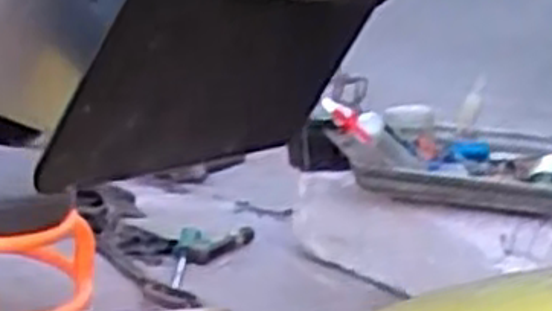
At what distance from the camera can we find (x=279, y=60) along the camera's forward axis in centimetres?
31.4

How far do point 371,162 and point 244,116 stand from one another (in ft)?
4.462

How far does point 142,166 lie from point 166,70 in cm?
3.1

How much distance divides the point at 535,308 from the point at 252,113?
4.28 inches

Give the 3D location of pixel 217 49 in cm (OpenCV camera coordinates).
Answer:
(-1.6, -2.8, 27.8)

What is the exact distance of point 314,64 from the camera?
1.110 feet

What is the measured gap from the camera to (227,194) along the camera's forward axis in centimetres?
224.8

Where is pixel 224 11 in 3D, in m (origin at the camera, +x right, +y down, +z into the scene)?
(-0.013, -0.036, 0.260)

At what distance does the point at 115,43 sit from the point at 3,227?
1035 millimetres

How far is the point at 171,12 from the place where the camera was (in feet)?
0.805

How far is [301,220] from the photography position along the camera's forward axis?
193.1cm

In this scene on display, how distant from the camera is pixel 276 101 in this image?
0.336m

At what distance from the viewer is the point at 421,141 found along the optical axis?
186.1 centimetres

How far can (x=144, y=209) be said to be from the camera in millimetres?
2175

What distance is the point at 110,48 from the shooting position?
0.227 meters

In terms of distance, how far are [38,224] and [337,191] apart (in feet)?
2.305

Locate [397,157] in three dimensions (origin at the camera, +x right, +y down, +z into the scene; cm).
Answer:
(19.4, 0.4, 170.6)

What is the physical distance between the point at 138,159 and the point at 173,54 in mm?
32
